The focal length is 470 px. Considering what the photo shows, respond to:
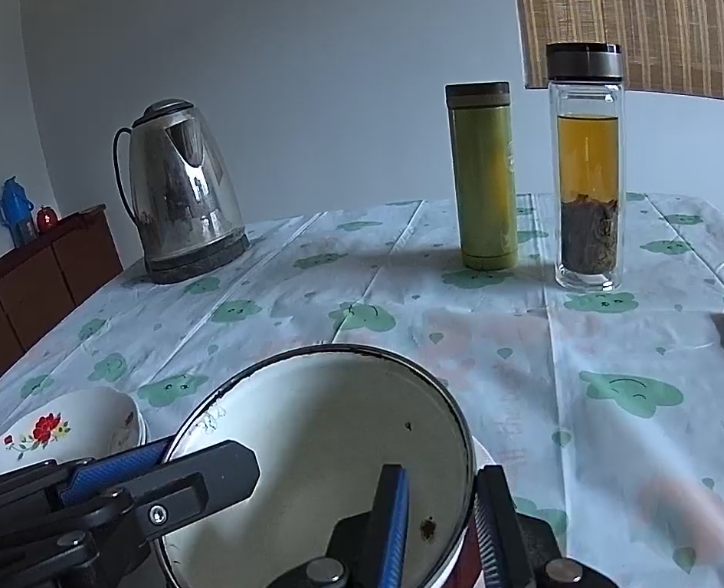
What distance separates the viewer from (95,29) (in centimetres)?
183.1

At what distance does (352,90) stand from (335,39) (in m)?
0.224

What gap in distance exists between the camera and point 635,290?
368 mm

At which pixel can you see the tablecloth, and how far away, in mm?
(700,444), 203 mm

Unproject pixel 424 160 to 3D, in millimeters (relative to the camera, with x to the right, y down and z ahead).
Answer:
(227, -513, 1744)

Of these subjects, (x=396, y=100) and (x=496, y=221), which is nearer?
(x=496, y=221)

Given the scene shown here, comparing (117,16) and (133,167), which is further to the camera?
(117,16)

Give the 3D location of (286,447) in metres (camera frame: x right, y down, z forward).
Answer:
(-0.031, 0.059, 0.178)

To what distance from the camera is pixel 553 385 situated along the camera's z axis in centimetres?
27.5

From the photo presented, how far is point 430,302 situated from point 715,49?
1756 mm

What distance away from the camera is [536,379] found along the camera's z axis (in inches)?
11.26

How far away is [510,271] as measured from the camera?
44.9 cm

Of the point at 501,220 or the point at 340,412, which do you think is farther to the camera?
the point at 501,220

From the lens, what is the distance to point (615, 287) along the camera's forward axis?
0.382 m

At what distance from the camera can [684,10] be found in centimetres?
120.8

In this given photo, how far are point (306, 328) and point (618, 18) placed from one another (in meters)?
1.696

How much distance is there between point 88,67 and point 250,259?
7.137 ft

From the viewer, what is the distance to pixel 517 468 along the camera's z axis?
0.737ft
